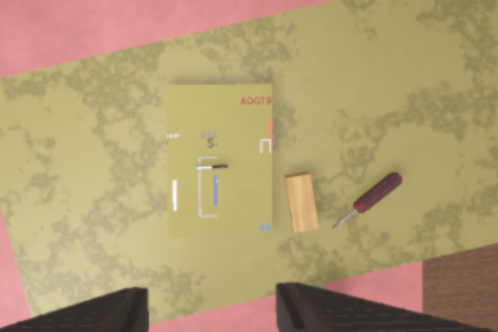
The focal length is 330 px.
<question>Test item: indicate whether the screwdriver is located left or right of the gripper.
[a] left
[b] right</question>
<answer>b</answer>
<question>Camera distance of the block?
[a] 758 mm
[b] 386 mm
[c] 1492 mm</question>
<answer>b</answer>
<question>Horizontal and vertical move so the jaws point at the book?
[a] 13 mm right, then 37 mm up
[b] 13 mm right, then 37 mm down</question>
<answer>a</answer>
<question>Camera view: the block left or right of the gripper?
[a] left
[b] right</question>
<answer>b</answer>
